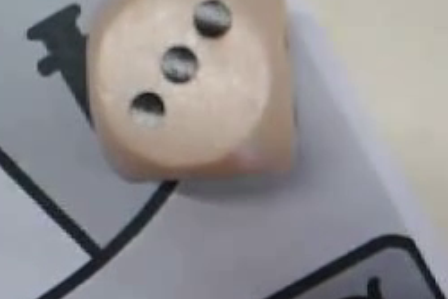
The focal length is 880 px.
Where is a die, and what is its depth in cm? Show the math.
Pixel: (189, 58)
Edge pixels: (89, 81), (291, 69)
Apparent span = sqrt((291 - 89)^2 + (81 - 69)^2) = 202 px
Physical span ≈ 3.0 cm
Depth = focal length * physical span / apparent span = 880 * 3.0 / 202 = 13.1 cm
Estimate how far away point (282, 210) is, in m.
0.160
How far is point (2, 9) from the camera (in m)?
0.160
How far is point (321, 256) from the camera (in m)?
0.160
